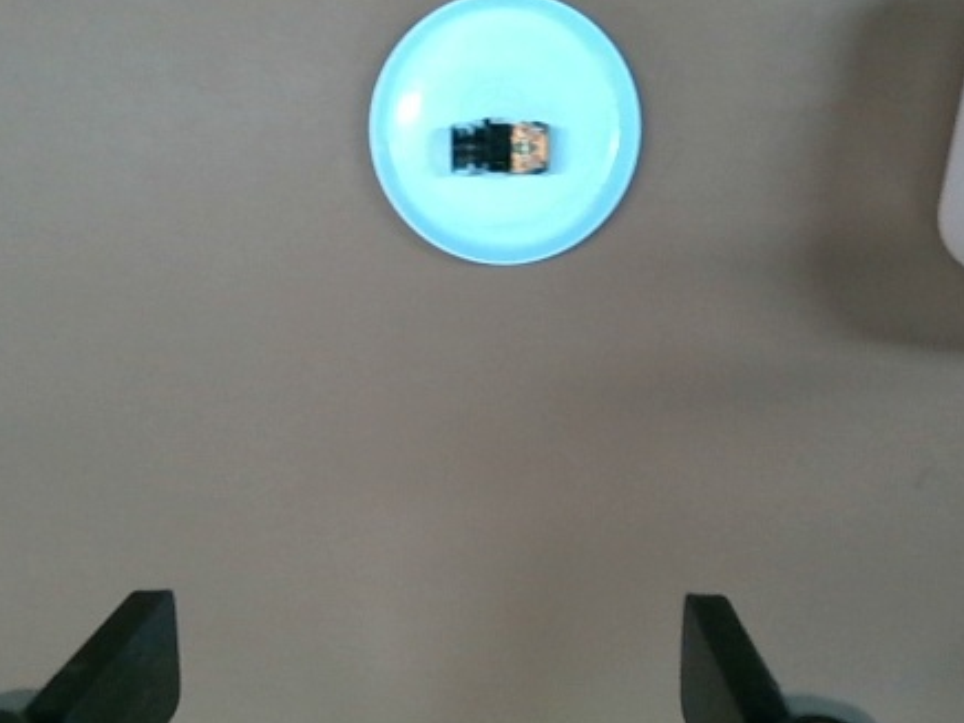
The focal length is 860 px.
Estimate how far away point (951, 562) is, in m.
0.67
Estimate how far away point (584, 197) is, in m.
0.61
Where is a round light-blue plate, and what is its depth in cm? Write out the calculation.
Pixel: (500, 54)
Edges: (370, 128), (640, 128)
Size in pixels = 640 - 370 = 270 px
Actual size ≈ 18.7 cm
Distance from the camera = focal length * actual size / size in pixels = 860 * 18.7 / 270 = 59.6 cm
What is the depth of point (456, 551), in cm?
67.0
